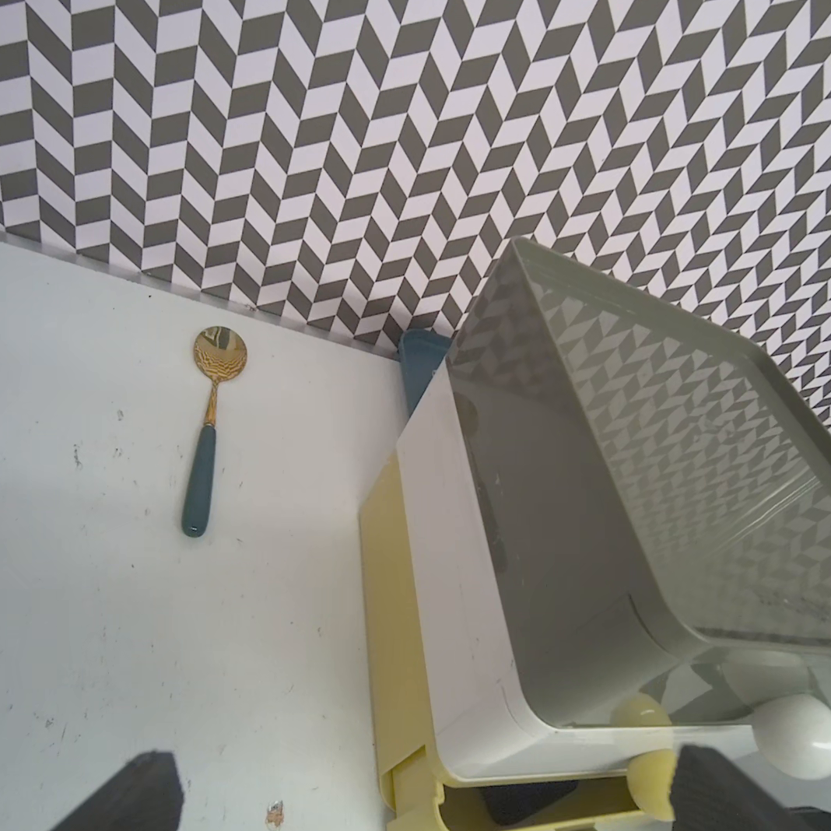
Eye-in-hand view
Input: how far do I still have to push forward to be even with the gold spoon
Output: The approach depth from the fingertips to the gold spoon is about 36.7 centimeters.
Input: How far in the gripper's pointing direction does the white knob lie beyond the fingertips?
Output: Looking down the gripper's axis, the fingertips are behind the white knob by 6.9 centimeters.
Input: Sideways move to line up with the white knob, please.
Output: The side-to-side move that centers the gripper on the white knob is 14.7 centimeters to the right.
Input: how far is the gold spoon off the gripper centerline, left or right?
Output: The left/right gap between the gripper fingers and the gold spoon measures 15.2 centimeters to the left.
